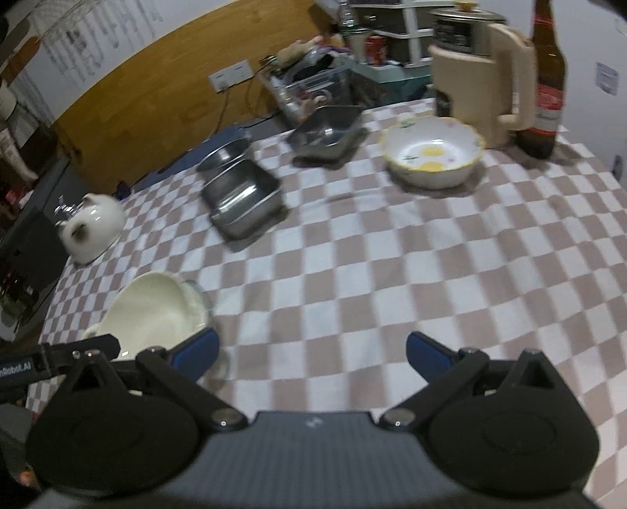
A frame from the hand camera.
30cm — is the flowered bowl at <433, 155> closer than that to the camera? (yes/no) No.
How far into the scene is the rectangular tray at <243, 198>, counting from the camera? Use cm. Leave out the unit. 46.7
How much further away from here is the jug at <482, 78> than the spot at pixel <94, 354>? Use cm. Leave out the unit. 21.5
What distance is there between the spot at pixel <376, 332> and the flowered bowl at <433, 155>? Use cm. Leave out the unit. 28.2
